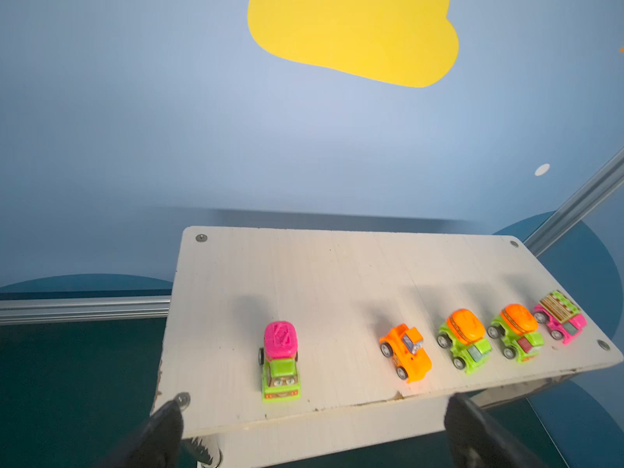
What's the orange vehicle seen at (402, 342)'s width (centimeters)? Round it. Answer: Something like 3 centimeters.
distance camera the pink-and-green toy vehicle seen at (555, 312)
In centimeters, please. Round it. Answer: It's 29 centimeters away.
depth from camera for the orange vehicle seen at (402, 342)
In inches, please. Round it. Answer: It's roughly 9 inches from the lens.
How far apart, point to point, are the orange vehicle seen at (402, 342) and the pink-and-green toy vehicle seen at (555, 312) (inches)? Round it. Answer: I'd say 8 inches.
